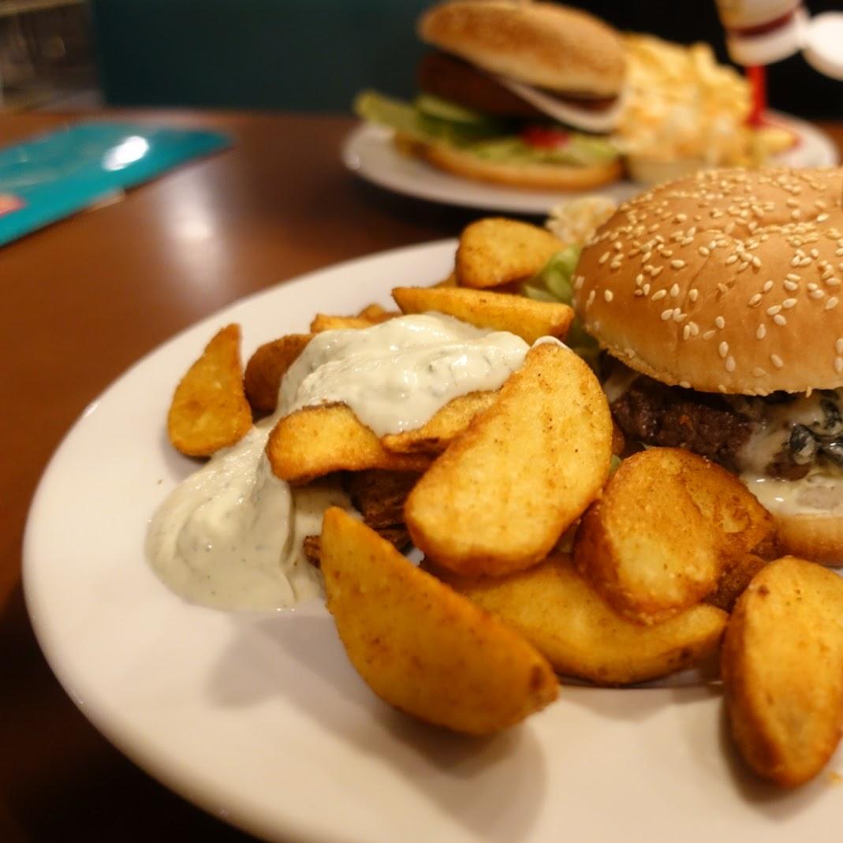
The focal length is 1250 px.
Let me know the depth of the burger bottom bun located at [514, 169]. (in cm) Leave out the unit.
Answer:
56.2
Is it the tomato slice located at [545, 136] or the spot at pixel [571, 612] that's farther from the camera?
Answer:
tomato slice located at [545, 136]
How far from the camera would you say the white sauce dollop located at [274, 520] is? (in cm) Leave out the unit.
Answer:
31.2
